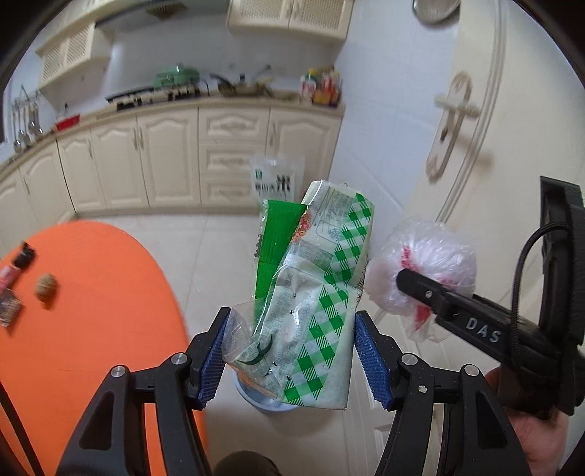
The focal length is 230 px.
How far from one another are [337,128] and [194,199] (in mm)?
1080

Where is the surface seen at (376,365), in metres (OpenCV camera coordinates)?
(0.033, 0.044, 0.082)

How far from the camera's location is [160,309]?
18.2cm

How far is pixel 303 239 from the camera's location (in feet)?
0.407

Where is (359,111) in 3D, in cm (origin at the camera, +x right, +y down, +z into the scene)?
(34.7, -76.5, 104.0)

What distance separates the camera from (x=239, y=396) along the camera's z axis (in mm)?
721

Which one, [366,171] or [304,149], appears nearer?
[366,171]

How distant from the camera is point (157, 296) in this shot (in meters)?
0.190

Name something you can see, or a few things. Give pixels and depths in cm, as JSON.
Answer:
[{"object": "crinkled checked wrapper", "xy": [311, 311], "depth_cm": 10.9}]

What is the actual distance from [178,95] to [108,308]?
4.654ft

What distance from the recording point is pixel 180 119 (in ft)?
3.665

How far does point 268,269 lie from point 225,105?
1.376 metres

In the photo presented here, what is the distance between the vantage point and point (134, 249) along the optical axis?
0.227 metres

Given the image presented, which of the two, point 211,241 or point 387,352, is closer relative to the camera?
point 387,352

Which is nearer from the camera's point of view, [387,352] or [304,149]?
[387,352]

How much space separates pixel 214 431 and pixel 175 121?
1582 millimetres

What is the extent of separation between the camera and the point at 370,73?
2.854ft

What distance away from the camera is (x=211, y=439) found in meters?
0.573
